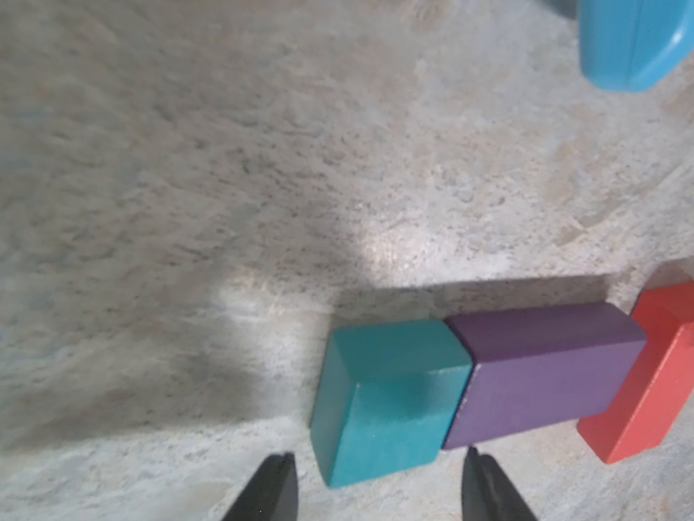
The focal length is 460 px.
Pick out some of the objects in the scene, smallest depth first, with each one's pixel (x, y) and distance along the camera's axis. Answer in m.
- teal block: [388, 396]; 0.093 m
- purple block: [533, 368]; 0.108 m

